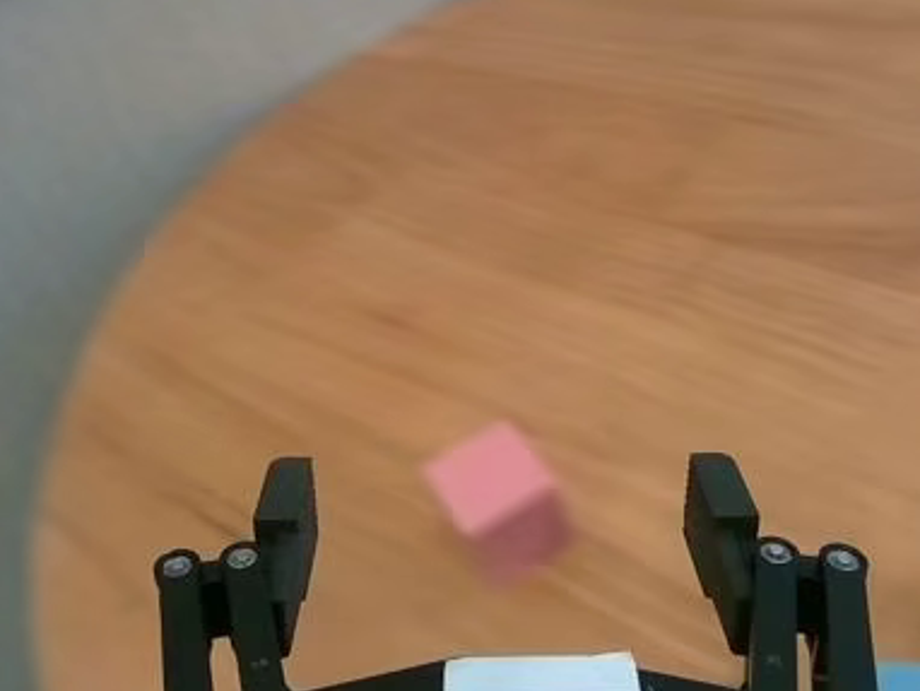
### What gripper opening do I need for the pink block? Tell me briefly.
The estimated width of the pink block is 3.0 centimetres.

